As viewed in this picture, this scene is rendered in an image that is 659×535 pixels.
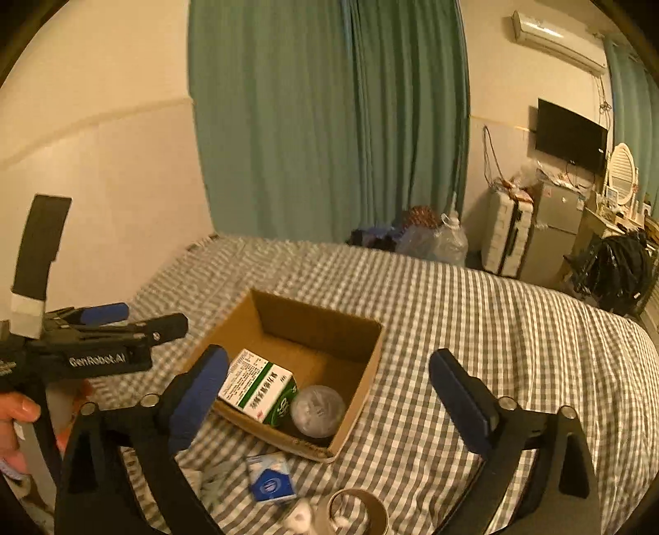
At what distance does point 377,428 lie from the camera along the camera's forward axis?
297 millimetres

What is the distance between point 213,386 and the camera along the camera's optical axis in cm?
8.9

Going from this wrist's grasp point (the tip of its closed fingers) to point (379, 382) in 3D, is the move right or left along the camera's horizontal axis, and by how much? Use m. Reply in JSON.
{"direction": "right", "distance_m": 0.076}

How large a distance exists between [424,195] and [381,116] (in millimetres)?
776

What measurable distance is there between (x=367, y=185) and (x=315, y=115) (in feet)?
2.918

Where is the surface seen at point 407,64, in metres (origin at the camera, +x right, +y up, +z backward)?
(0.617, 1.673, -1.413)

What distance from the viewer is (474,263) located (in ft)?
5.668

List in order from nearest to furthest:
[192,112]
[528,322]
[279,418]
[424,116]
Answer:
[279,418], [528,322], [192,112], [424,116]

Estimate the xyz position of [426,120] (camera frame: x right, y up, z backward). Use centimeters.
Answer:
(78.3, 124.5, -164.5)

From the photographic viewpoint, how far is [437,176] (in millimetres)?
1871

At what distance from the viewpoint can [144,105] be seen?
1.397ft

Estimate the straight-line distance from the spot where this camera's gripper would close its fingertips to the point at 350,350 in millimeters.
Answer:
262

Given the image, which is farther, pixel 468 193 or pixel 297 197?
pixel 468 193

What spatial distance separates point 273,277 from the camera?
1.928ft

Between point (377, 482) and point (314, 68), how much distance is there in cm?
174.3

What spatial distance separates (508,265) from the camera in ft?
4.759

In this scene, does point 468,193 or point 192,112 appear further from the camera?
point 468,193

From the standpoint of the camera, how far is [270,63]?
2.731 ft

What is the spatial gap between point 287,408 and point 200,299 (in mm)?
362

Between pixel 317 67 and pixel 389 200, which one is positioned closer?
pixel 317 67

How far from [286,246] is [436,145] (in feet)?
5.734

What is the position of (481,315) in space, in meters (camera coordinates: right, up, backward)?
(0.289, -0.076, -0.416)

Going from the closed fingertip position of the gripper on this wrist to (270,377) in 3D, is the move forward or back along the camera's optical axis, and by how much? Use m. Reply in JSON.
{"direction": "forward", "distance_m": 0.154}

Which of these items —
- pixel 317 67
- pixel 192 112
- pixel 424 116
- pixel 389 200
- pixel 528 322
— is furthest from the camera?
pixel 389 200

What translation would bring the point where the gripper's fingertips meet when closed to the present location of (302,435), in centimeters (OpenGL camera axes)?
(-3.5, -16.9, -15.1)

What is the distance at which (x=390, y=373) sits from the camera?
36.4 cm

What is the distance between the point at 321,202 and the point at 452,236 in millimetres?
843
